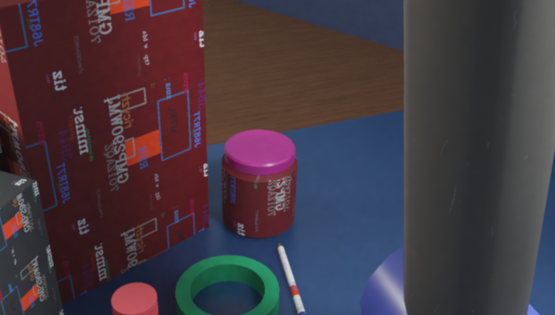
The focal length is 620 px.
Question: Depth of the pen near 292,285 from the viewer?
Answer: approximately 26.1 in

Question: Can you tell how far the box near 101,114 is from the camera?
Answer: approximately 22.7 in

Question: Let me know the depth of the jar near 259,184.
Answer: approximately 27.2 in

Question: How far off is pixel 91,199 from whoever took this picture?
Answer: approximately 23.9 in

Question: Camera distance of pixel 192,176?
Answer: approximately 27.4 in

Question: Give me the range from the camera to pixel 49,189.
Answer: approximately 22.4 in

